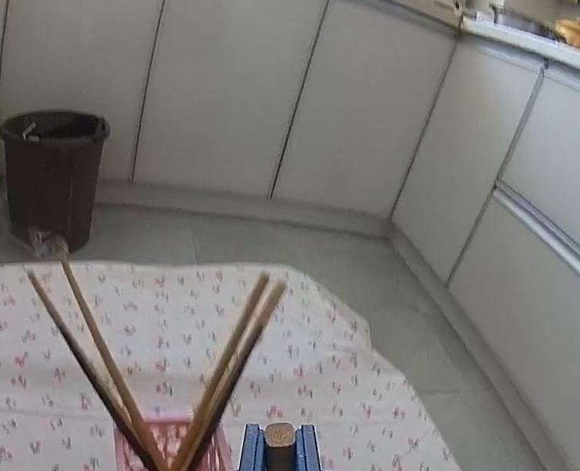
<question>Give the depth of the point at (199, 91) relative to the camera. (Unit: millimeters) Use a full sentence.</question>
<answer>The range from the camera to the point at (199, 91) is 1207 millimeters.</answer>
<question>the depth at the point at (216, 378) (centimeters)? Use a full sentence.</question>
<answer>Looking through the camera, the point at (216, 378) is about 32.0 centimeters away.</answer>
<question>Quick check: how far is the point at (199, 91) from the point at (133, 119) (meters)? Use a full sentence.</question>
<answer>Between the point at (199, 91) and the point at (133, 119), the distance is 0.187 meters.</answer>
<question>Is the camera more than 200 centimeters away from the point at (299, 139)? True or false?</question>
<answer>False</answer>
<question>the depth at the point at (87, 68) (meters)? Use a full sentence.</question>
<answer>The point at (87, 68) sits 1.096 meters from the camera.</answer>
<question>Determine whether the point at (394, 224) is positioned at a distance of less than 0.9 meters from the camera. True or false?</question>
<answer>False</answer>
